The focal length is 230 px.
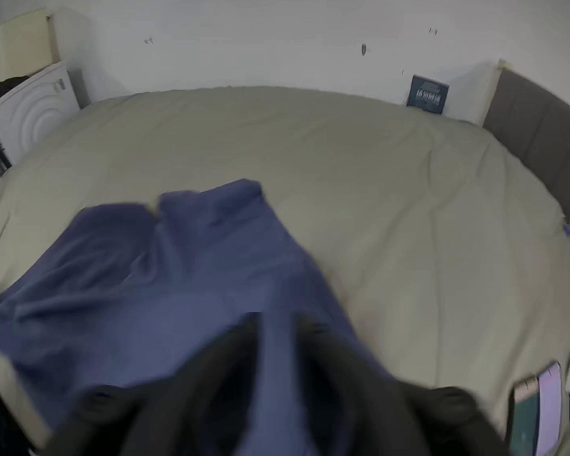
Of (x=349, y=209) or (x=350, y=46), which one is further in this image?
(x=350, y=46)

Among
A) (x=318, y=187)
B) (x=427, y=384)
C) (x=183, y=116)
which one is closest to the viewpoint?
(x=427, y=384)

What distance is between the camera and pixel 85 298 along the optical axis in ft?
0.628

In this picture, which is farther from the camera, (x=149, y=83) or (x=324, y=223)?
(x=149, y=83)

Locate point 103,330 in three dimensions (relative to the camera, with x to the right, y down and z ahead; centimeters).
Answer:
(-20.3, 12.0, 18.5)

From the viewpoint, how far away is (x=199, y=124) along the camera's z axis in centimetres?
51.6

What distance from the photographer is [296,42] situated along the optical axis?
2.256 ft

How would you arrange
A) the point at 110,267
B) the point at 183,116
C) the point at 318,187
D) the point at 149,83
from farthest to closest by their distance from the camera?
1. the point at 149,83
2. the point at 183,116
3. the point at 318,187
4. the point at 110,267

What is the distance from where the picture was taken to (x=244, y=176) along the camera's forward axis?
0.367 meters

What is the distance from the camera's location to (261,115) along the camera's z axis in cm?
54.7

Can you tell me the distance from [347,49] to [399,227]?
2.583 ft

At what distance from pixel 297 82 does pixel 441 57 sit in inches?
24.58

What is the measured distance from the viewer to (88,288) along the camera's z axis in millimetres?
202

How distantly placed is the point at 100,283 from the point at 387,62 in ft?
3.499

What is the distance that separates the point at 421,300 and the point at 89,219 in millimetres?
465

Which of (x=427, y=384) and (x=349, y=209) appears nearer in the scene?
(x=427, y=384)

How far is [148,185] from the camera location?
13.93 inches

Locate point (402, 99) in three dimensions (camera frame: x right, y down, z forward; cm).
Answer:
(50.3, -53.4, 77.3)

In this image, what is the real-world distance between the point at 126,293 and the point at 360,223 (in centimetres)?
31.5

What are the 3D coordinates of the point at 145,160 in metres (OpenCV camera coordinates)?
(-0.296, -0.141, 0.407)

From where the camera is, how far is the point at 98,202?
32.4 centimetres

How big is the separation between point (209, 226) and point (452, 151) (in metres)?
0.578

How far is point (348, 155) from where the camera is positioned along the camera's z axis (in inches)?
16.34
